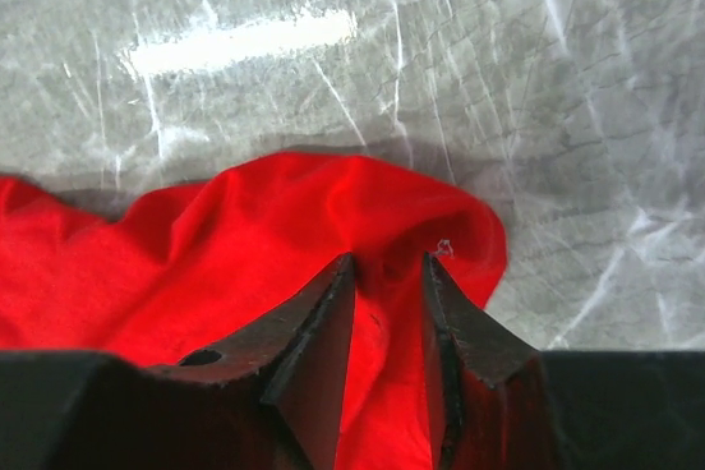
Operator: In this wrist-cam shot, is the red cloth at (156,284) right of the fingers?
Robot: No
